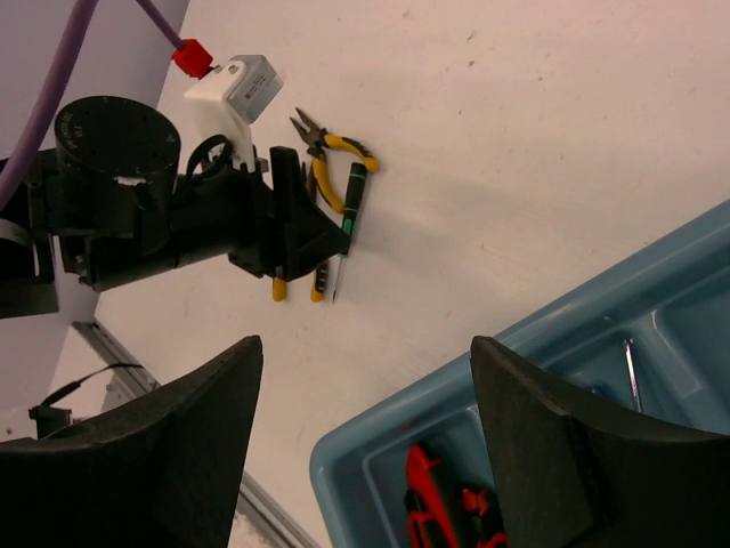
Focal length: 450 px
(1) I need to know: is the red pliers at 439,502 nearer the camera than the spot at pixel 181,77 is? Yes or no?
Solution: Yes
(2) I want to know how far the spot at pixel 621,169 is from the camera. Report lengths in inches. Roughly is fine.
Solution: 13in
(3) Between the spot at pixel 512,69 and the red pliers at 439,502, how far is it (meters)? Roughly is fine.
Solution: 0.36m
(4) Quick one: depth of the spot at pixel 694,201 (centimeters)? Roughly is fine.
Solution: 30cm
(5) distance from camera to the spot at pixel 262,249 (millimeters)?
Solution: 328mm
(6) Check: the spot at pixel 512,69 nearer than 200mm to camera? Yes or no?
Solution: No
